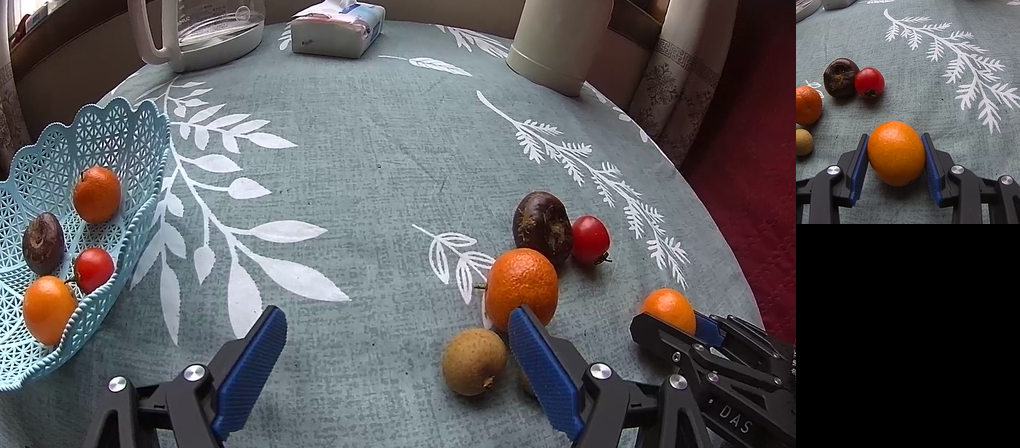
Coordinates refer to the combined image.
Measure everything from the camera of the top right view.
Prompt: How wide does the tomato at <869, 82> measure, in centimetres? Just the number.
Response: 2.9

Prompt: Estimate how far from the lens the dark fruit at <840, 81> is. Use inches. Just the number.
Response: 6.5

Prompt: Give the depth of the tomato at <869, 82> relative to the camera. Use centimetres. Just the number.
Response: 15.2

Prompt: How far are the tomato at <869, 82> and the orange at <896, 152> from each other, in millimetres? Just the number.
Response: 79

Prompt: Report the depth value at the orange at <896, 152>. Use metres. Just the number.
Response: 0.091

